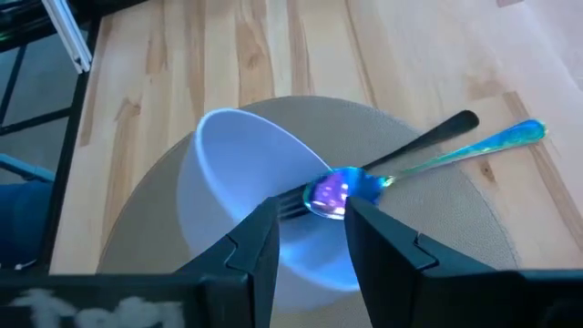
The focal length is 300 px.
Input: How far away is the iridescent handle from the hand's fingertips in centimetres?
Output: 22.9cm
